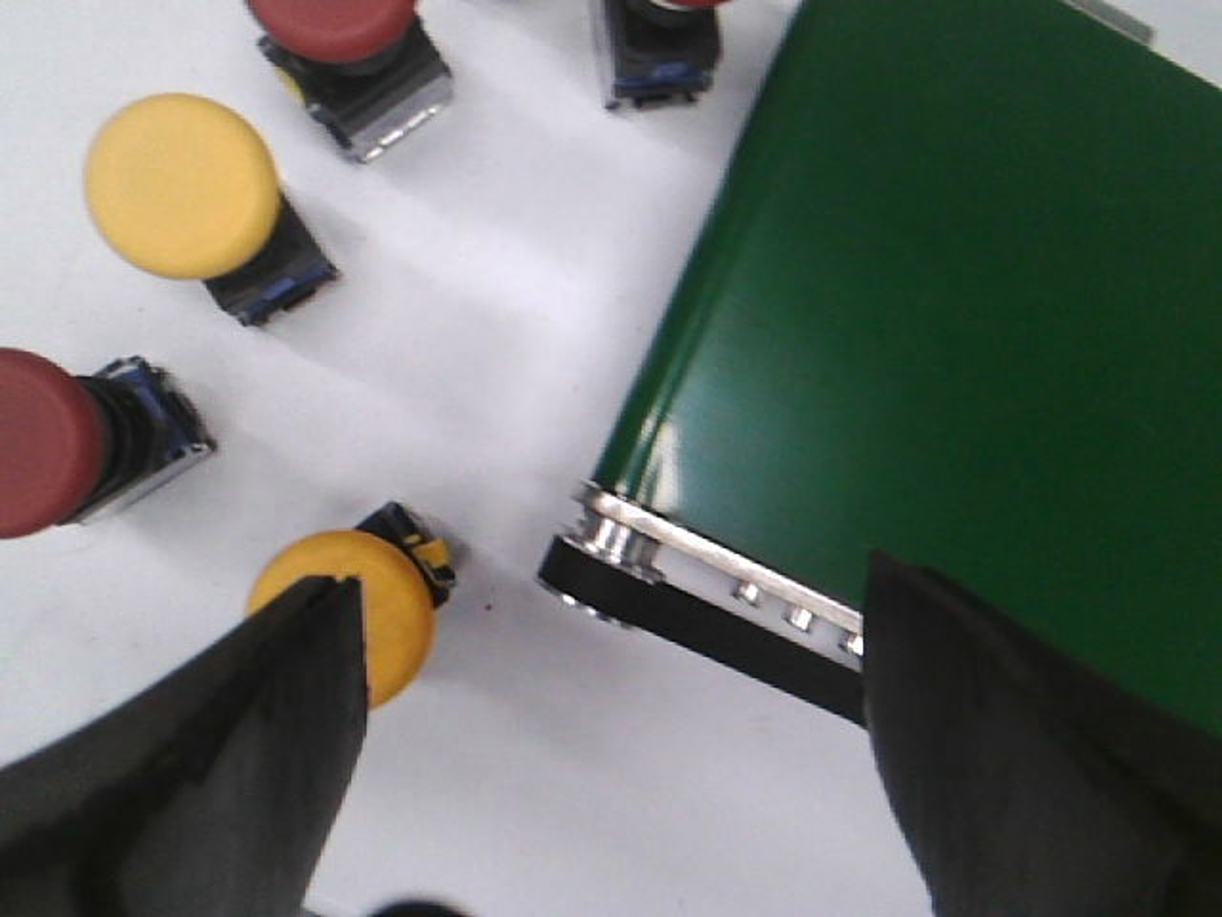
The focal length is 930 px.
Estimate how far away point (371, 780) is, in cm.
27.0
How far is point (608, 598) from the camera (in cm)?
20.4
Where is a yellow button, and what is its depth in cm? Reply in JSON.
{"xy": [180, 176], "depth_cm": 19.5}
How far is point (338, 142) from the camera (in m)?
0.256
